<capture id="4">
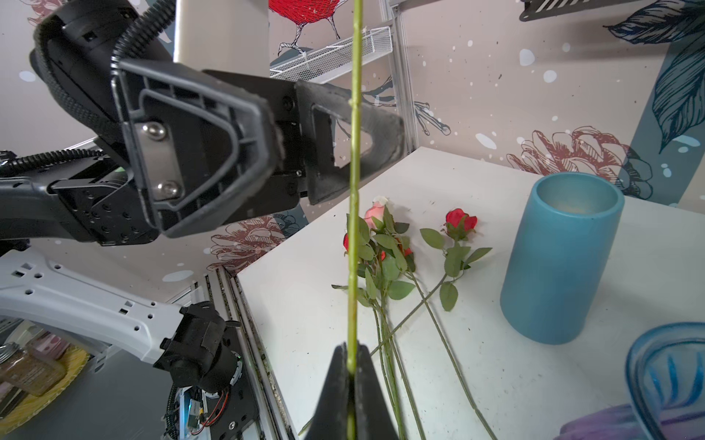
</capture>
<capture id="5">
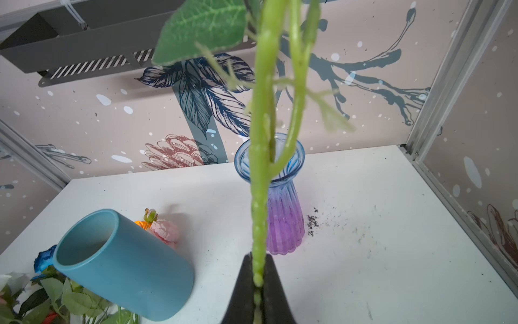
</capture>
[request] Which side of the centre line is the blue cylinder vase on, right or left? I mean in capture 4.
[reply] right
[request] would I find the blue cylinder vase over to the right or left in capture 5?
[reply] left
